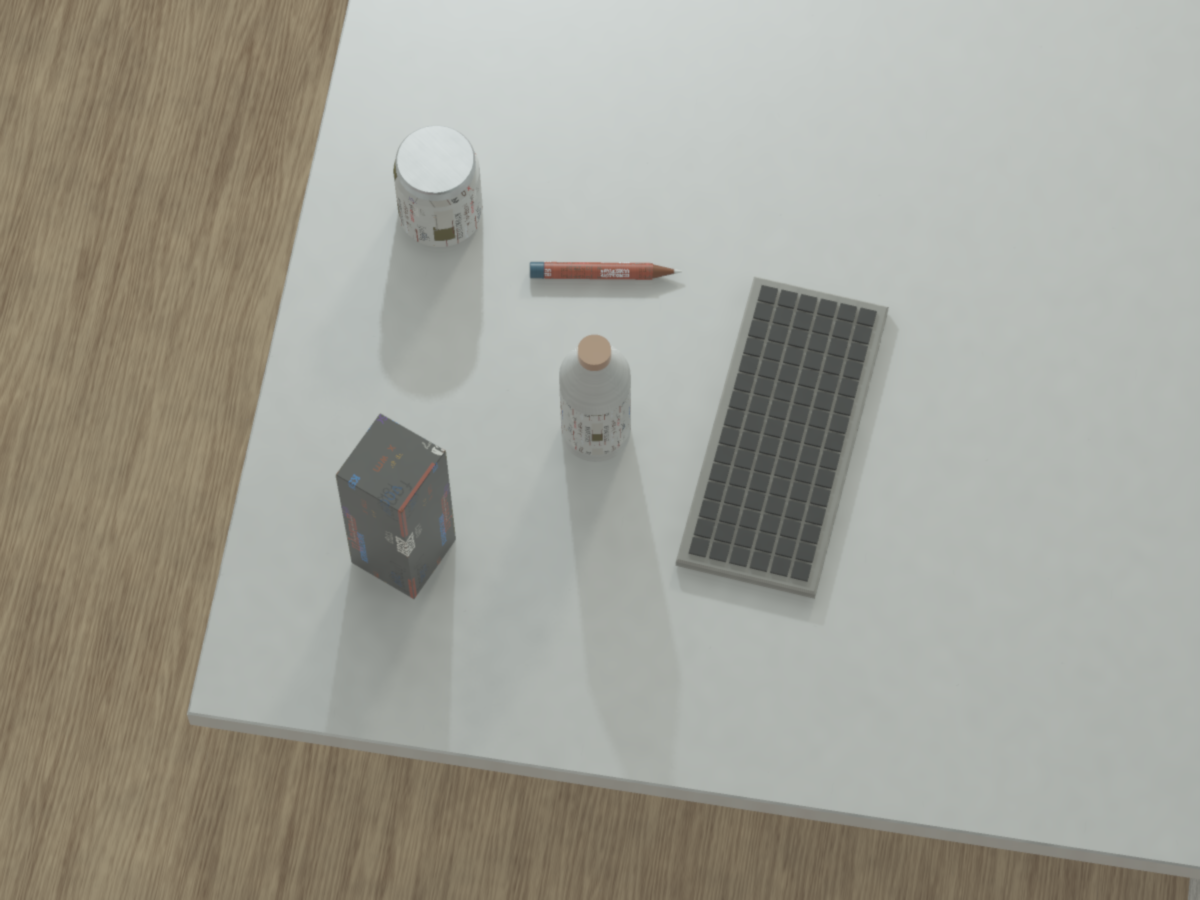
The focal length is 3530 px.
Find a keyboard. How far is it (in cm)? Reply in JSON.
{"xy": [783, 437], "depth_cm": 324.7}
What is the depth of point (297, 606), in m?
3.19
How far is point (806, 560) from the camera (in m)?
3.19
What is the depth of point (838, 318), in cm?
329.6
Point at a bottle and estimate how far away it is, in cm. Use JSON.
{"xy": [595, 400], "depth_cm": 314.3}
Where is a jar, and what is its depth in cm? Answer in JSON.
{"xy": [438, 186], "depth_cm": 325.8}
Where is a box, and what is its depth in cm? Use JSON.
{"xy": [396, 505], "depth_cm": 302.3}
